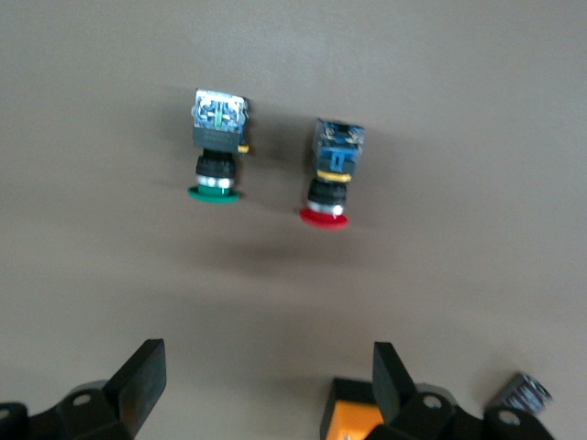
Operator: how far to the red button at (329, 175) from gripper tips in each direction
(in cm)
Robot: Right by 3.5 centimetres; up by 8.1 centimetres; forward by 9.4 centimetres
